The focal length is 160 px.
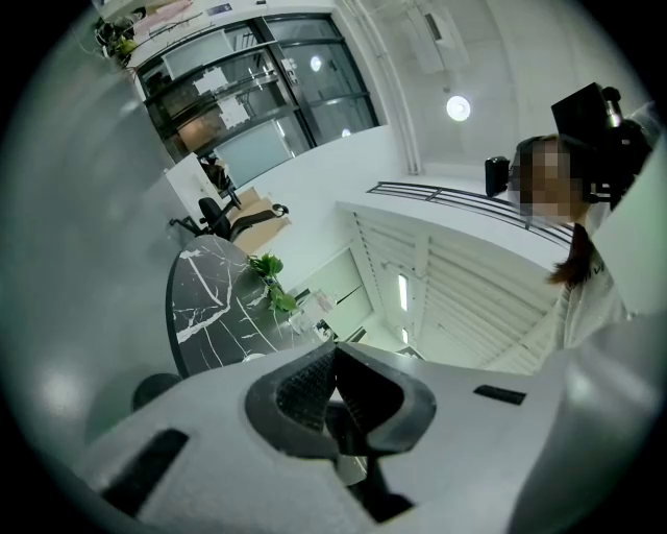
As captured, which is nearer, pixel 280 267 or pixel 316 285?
pixel 280 267

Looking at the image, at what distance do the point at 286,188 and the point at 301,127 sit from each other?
1.427 meters

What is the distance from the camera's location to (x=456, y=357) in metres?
3.046

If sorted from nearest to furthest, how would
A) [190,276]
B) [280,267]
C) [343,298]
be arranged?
[190,276] < [280,267] < [343,298]

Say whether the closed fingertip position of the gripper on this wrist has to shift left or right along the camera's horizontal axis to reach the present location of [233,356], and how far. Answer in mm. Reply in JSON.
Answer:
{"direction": "left", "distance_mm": 148}

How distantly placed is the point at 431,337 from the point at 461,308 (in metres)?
1.771

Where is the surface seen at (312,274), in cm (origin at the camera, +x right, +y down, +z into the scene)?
(-58.4, 23.8, 411.8)

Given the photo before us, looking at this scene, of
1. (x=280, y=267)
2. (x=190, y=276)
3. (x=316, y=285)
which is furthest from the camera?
(x=316, y=285)

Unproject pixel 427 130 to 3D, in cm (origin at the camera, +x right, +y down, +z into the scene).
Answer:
(219.4, -317.2, 268.7)

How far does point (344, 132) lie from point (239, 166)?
2469 millimetres

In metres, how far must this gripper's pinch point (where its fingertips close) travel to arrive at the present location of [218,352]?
0.173

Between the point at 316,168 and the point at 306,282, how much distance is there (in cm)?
276.6

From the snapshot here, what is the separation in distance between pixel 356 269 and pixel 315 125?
394.7 cm

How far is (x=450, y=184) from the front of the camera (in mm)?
2635

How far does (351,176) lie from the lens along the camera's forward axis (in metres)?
3.304

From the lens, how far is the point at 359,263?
457.3 cm

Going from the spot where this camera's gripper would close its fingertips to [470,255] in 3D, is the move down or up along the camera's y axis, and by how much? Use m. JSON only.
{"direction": "up", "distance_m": 0.200}

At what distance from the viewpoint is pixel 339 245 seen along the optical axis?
3.930 m

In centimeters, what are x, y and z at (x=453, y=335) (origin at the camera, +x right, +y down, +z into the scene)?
(265.9, 154.8, 284.1)

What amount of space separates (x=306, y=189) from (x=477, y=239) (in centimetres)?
297.3

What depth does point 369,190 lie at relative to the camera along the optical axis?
3.621 metres

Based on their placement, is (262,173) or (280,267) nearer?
(280,267)

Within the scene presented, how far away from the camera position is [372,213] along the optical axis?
266.6 centimetres

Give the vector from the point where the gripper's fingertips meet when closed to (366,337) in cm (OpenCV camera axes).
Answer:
(128.1, 282.9, 583.3)

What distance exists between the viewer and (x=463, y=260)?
1.886 m

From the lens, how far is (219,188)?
7.025 ft
